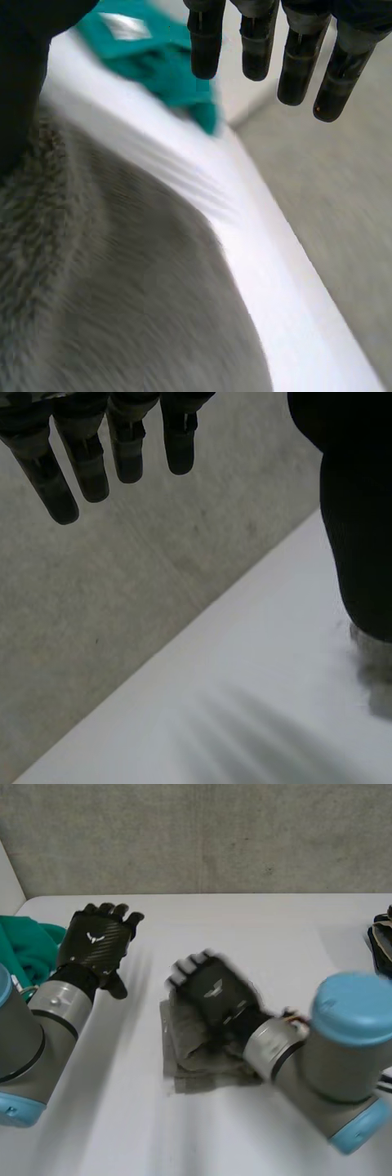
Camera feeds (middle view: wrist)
Input: How far is the surface at <5, 567> from me, looking through this camera, in m? Reply in plain English.
Output: The depth is 0.571 meters.
Input: How far is the surface at <98, 661> from me, looking through this camera, in m? Reply in plain English.
Output: The depth is 0.628 meters.
Input: How far is the surface at <289, 594> from me, looking through this camera, in m? Reply in plain English.
Output: The depth is 0.483 meters.
Input: How far is the surface at <200, 644> from me, looking through this camera, in m? Reply in plain English.
Output: The depth is 0.546 meters.
